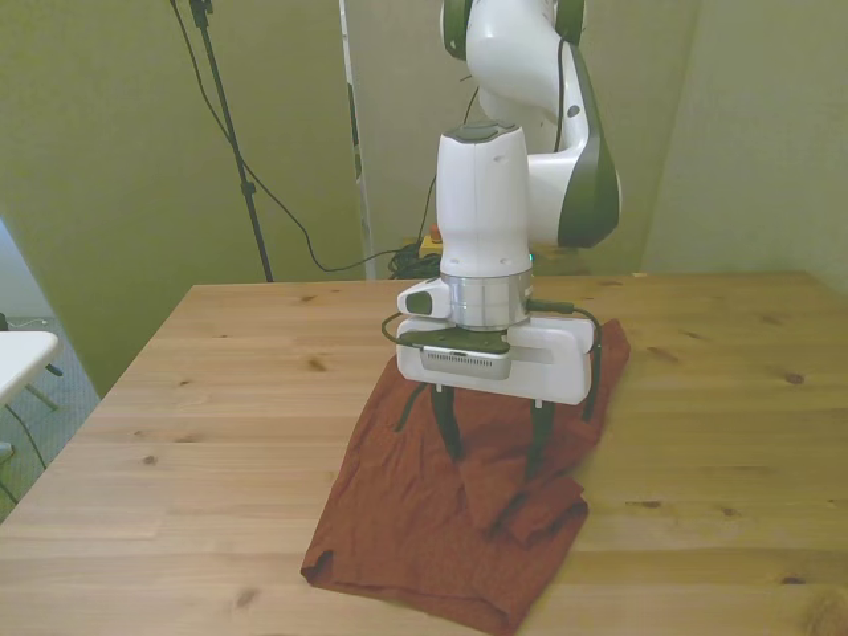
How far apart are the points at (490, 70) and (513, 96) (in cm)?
4.1
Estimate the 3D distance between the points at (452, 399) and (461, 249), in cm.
17.8
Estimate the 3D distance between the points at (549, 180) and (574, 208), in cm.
3.7
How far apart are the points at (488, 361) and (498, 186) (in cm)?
17.0
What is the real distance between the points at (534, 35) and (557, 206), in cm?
22.8
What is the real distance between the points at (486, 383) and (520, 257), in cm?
13.2
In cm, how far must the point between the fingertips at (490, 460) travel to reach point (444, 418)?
6.9
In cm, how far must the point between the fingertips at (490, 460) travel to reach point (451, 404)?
7.7
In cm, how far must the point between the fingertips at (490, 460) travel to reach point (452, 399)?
8.0
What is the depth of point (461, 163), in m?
0.440
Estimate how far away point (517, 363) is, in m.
0.498
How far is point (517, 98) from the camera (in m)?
0.640
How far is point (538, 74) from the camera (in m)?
0.592
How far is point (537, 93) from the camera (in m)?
0.613
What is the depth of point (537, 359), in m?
0.487
